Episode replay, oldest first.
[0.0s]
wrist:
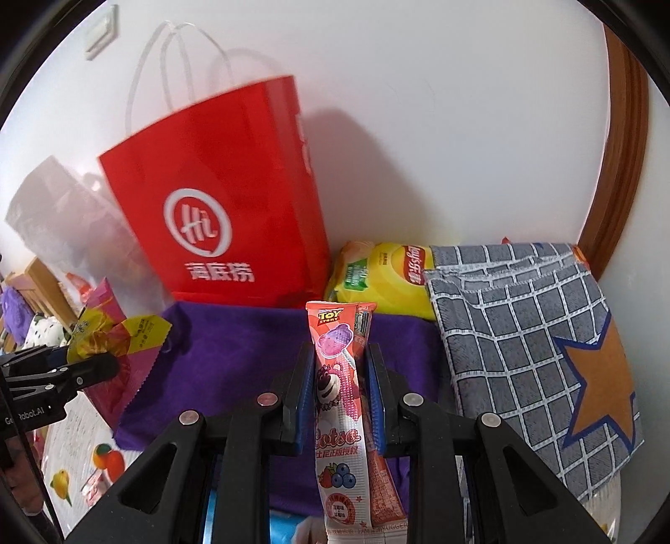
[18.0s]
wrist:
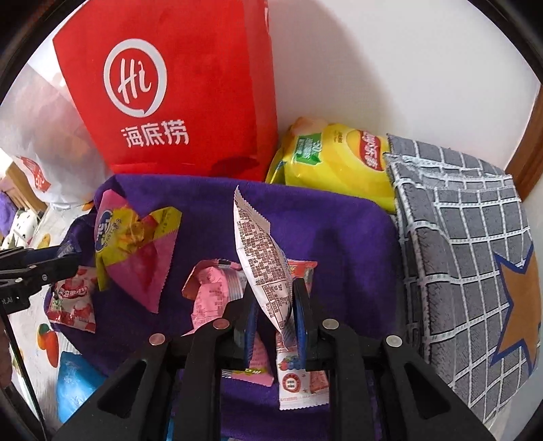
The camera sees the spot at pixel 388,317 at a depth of 11.9 cm.
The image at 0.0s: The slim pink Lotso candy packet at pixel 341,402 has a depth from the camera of 8.7 cm.
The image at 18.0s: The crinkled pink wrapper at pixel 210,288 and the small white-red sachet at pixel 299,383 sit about 8.2 cm from each other.
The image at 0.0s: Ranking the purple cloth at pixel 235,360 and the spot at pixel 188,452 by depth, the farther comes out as the purple cloth at pixel 235,360.
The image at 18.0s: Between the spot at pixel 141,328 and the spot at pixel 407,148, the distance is 32.9 cm.
